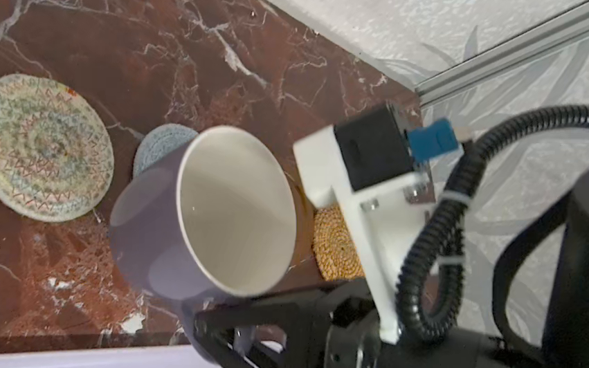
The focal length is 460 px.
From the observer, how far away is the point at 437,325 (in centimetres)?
20.1

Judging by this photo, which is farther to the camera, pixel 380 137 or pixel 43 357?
pixel 43 357

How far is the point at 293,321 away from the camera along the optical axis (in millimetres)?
215

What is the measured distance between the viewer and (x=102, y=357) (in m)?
0.298

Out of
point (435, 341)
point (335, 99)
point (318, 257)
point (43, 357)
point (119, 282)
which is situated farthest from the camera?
point (335, 99)

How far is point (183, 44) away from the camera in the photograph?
18.07 inches

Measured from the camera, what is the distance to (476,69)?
0.874 meters

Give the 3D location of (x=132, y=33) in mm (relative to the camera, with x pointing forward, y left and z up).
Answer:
(412, 148, 127)

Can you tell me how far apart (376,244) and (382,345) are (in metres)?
0.040

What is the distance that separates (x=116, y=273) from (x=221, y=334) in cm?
12.8

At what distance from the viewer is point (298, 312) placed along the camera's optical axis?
21.4cm

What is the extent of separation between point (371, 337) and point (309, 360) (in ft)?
0.104

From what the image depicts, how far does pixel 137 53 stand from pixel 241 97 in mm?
129

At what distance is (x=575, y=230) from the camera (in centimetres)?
15.5

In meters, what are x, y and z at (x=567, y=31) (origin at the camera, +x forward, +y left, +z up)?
(0.806, -0.373, 0.199)

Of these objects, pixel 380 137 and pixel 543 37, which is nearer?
pixel 380 137

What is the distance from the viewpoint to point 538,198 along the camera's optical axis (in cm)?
80.5

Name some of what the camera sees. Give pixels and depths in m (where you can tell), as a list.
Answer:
- grey-blue coaster [156,147]
- lavender cup [152,231]: 0.234 m
